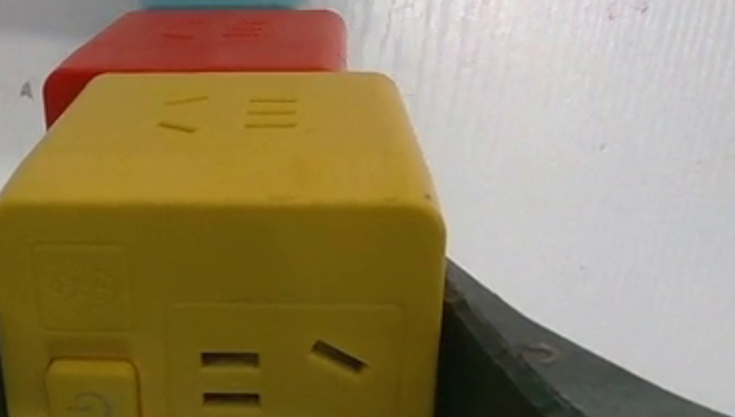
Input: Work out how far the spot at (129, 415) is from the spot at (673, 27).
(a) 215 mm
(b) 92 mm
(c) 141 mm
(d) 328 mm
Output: (a) 215 mm
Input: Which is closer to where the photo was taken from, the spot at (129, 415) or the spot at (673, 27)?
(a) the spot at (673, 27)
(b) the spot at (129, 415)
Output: (b) the spot at (129, 415)
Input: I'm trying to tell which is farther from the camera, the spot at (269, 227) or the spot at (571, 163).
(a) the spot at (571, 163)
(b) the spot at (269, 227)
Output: (a) the spot at (571, 163)
